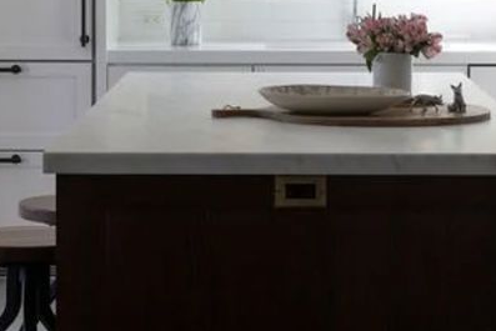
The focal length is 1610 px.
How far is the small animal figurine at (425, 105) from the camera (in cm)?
418.4
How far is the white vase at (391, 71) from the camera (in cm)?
441.4
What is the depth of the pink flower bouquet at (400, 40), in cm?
440.2
